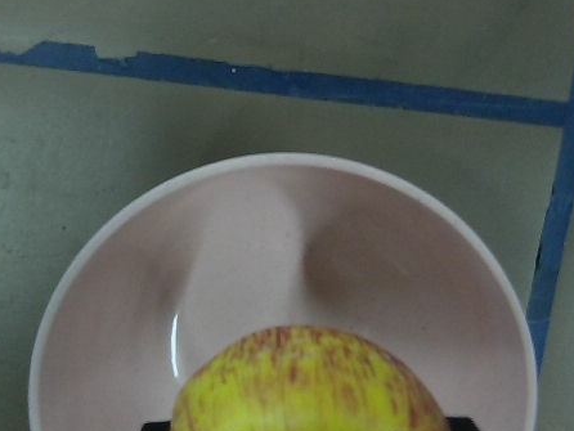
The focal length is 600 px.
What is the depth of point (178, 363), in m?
0.242
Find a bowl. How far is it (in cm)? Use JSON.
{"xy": [247, 243], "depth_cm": 23.7}
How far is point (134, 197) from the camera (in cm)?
23.5
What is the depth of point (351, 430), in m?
0.123
